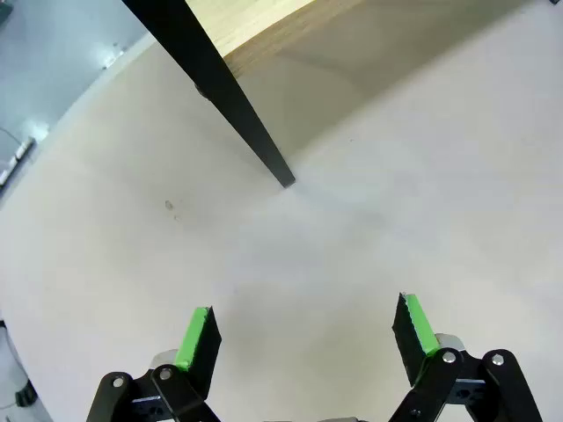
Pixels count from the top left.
The camera sees the surface at (322, 330) at a depth of 228 mm.
The camera sees the surface at (201, 214) at a depth of 253 mm.
The camera sees the surface at (259, 207) at a depth of 246 mm.
The camera sees the surface at (114, 141) at a depth of 276 mm.
The camera sees the surface at (436, 128) at a depth of 230 mm.
The camera sees the surface at (66, 128) at a depth of 291 mm.
The Euclidean distance from the surface at (201, 214) to the surface at (436, 128) measures 204 mm.
The real-world distance between the surface at (322, 330) and the surface at (114, 141) is approximately 254 mm.
